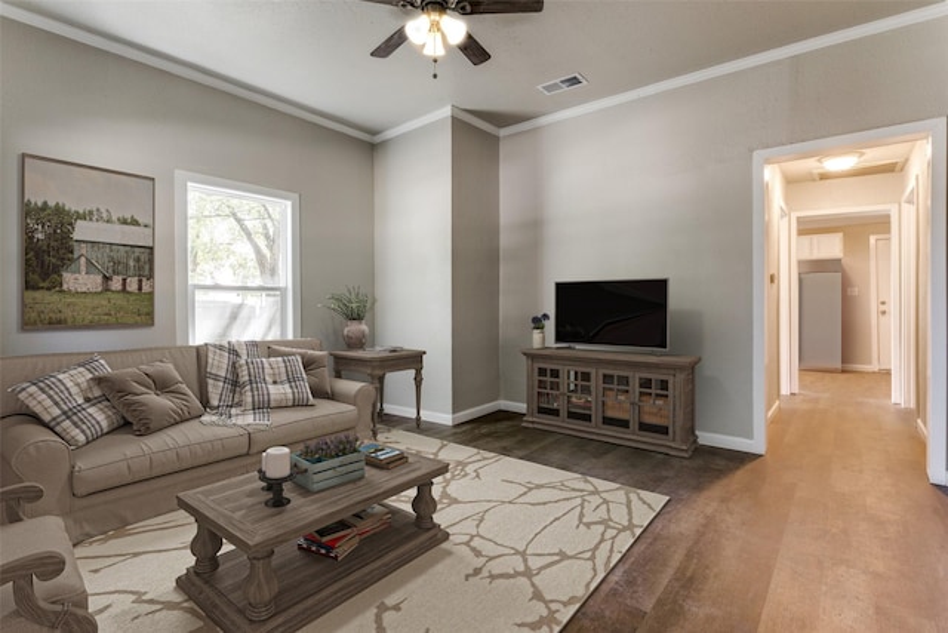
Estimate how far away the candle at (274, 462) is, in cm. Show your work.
Endpoints: (276, 446), (276, 479)
Actual size ~ 12.7 cm
Size in the image = 479 - 446 = 33 px
Focal length ~ 480 px
Distance = focal length * actual size / size in the image = 480 * 12.7 / 33 = 184.7 cm
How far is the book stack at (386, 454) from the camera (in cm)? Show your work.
Endpoints: (359, 449), (407, 460)
Actual size ~ 23.8 cm
Size in the image = sqrt((407 - 359)**2 + (460 - 449)**2) = 49 px
Distance = focal length * actual size / size in the image = 480 * 23.8 / 49 = 233.1 cm
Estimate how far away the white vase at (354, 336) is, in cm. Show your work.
Endpoints: (356, 320), (356, 350)
Actual size ~ 29.1 cm
Size in the image = 350 - 320 = 30 px
Distance = focal length * actual size / size in the image = 480 * 29.1 / 30 = 465.6 cm
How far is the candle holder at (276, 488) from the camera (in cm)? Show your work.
Endpoints: (257, 470), (290, 503)
Actual size ~ 17.9 cm
Size in the image = sqrt((290 - 257)**2 + (503 - 470)**2) = 47 px
Distance = focal length * actual size / size in the image = 480 * 17.9 / 47 = 182.8 cm
